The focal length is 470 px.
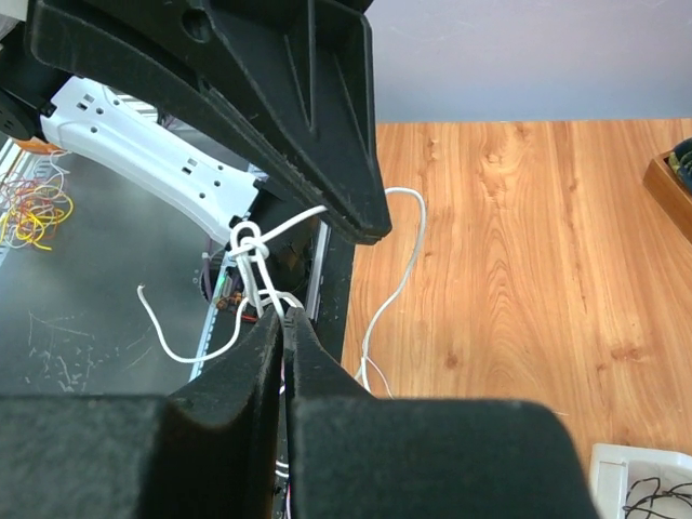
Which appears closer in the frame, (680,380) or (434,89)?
(680,380)

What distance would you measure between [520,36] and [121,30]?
583 mm

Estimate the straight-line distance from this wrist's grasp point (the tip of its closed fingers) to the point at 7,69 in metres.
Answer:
0.38

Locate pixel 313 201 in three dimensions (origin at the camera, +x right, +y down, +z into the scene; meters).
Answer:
(-0.011, -0.018, 0.148)

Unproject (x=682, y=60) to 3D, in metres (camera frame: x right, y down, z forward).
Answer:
(0.412, -0.245, 0.603)

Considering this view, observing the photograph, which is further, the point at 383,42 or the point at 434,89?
the point at 434,89

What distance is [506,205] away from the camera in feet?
1.92

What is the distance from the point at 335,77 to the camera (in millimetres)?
162

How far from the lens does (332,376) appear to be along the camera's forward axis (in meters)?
0.09

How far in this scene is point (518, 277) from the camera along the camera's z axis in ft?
1.76

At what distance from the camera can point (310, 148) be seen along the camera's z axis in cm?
14.0

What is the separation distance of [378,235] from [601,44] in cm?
59.7

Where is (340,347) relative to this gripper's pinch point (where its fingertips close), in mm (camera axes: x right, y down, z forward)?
(11, 79, 371)

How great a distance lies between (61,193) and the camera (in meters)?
0.67

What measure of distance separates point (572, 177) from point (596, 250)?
10.4 centimetres

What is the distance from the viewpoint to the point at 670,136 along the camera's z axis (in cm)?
61.0

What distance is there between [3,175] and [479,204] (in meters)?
0.74

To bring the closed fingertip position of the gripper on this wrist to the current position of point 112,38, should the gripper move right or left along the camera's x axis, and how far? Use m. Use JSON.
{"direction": "left", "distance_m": 0.049}

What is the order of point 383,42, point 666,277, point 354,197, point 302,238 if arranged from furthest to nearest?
point 383,42 → point 666,277 → point 302,238 → point 354,197

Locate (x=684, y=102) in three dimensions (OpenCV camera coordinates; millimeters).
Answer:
(450, -210, 655)

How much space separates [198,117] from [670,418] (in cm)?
49.8

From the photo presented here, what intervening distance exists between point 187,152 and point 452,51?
1.294ft

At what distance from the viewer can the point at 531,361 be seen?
0.49 m

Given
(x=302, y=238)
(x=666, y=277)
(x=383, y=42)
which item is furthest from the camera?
(x=383, y=42)

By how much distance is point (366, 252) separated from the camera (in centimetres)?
57.2

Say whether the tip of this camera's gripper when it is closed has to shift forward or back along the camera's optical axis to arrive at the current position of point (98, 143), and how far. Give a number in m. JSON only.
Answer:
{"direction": "forward", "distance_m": 0.235}
